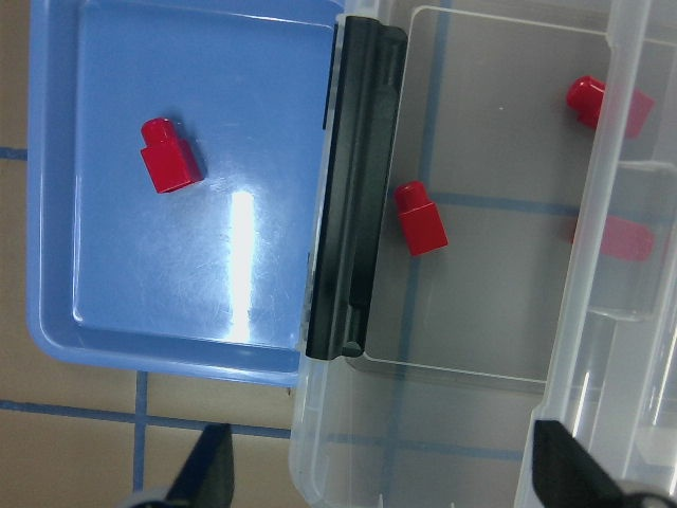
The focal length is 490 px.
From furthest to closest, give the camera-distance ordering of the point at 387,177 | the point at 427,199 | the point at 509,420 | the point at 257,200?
the point at 509,420, the point at 257,200, the point at 427,199, the point at 387,177

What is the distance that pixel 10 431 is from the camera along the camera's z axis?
0.463m

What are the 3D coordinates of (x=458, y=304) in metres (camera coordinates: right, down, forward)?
(0.104, 0.043, 0.436)

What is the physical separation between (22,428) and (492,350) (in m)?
0.445

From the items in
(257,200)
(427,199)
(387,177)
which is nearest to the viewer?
(387,177)

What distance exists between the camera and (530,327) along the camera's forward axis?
439 millimetres

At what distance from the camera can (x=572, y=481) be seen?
119 mm

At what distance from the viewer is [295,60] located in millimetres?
407

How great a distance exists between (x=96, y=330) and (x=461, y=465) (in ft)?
1.175

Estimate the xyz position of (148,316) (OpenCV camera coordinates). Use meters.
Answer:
(-0.174, 0.055, 0.443)

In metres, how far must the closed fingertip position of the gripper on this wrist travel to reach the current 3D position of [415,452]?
0.330

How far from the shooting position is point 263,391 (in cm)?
45.3

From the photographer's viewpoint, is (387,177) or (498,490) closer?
(387,177)

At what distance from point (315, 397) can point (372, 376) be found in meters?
0.183

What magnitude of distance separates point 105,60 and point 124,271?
17.9 cm

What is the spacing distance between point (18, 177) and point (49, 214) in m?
0.052

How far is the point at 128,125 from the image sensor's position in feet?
1.368

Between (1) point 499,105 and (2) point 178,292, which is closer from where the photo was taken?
(1) point 499,105

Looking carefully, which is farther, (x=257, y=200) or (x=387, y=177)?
(x=257, y=200)

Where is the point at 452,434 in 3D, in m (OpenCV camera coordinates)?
(0.103, 0.166, 0.457)

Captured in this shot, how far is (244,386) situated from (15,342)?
21.4 centimetres

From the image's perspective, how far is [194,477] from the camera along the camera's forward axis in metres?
0.115

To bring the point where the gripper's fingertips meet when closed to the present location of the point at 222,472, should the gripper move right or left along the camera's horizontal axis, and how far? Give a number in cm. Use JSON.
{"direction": "left", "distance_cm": 4.5}

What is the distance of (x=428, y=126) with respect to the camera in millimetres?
411

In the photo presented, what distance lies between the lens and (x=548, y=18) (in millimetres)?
397

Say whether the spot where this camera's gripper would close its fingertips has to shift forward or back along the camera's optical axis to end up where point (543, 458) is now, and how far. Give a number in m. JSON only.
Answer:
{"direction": "back", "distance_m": 0.024}

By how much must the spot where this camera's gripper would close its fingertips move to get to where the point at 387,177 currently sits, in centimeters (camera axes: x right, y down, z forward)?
(1.2, -9.9, 9.8)
